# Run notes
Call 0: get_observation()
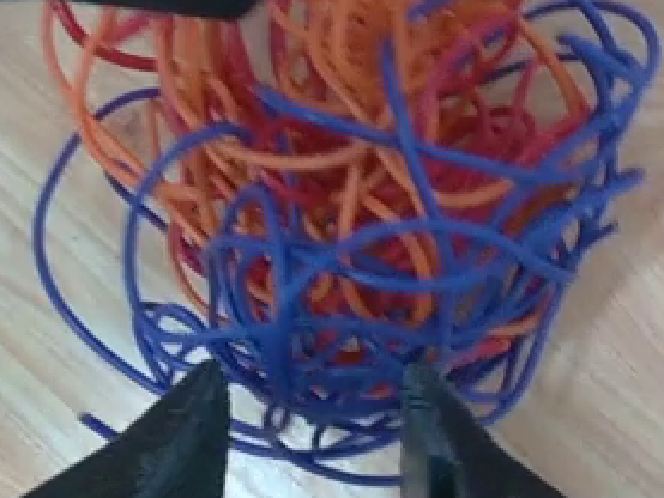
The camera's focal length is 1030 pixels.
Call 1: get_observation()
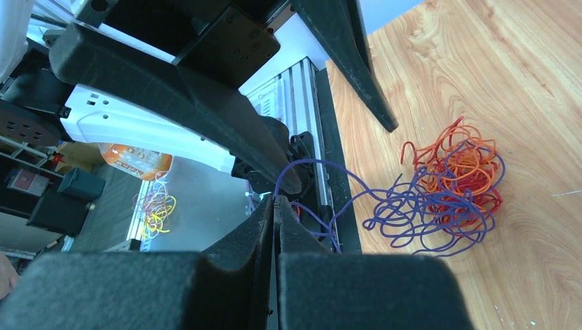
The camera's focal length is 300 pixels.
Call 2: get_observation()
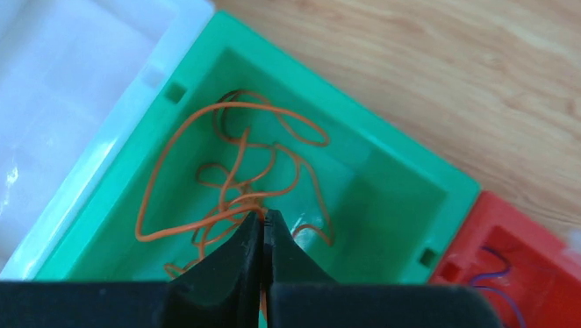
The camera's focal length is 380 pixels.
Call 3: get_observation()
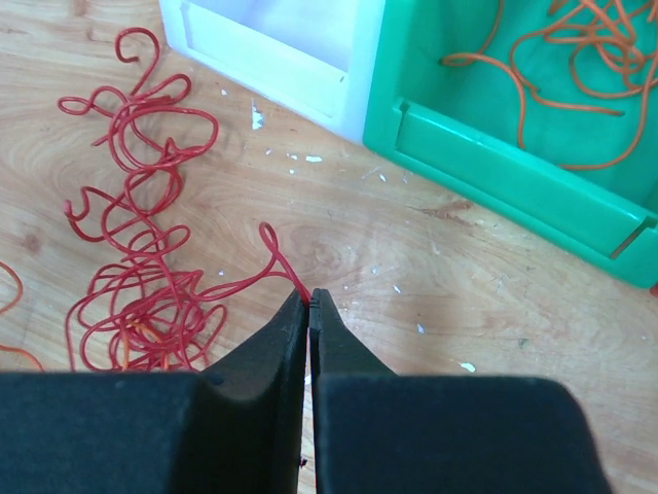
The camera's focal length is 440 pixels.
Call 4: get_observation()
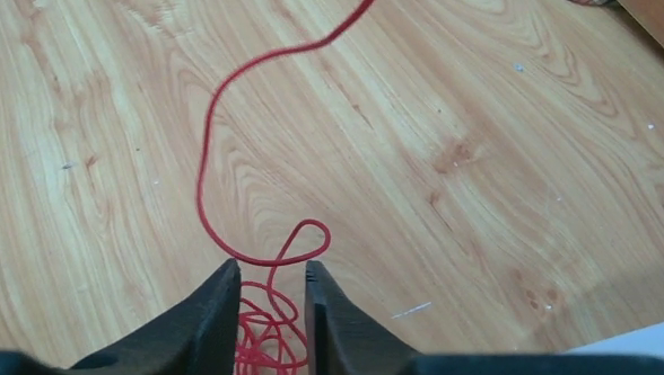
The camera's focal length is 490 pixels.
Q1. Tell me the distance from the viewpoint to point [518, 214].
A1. approximately 277 mm

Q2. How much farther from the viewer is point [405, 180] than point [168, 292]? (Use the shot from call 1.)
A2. approximately 348 mm

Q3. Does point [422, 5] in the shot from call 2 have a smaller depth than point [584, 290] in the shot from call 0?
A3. no

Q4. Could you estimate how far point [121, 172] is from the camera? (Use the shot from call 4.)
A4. approximately 288 mm

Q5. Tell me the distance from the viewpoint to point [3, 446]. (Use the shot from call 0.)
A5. approximately 223 mm

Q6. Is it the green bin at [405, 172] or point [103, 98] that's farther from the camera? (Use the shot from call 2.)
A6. point [103, 98]

